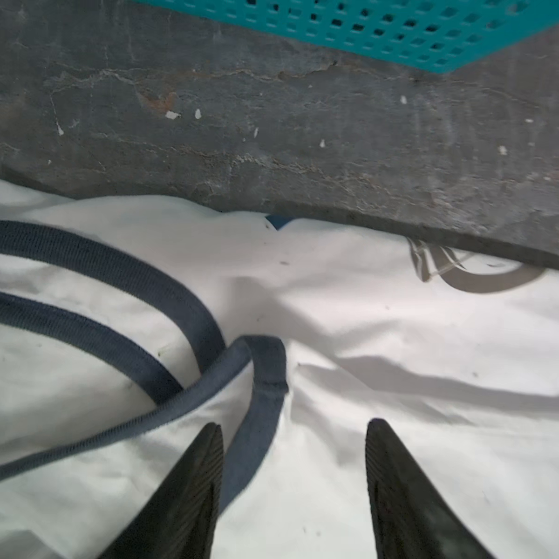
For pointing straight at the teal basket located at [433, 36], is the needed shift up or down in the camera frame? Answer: Up, toward the teal basket.
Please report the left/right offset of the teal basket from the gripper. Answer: 71 mm right to line up with the teal basket.
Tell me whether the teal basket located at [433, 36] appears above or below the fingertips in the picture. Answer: In the picture, the teal basket located at [433, 36] is above the fingertips.
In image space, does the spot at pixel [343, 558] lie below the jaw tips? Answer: Yes.
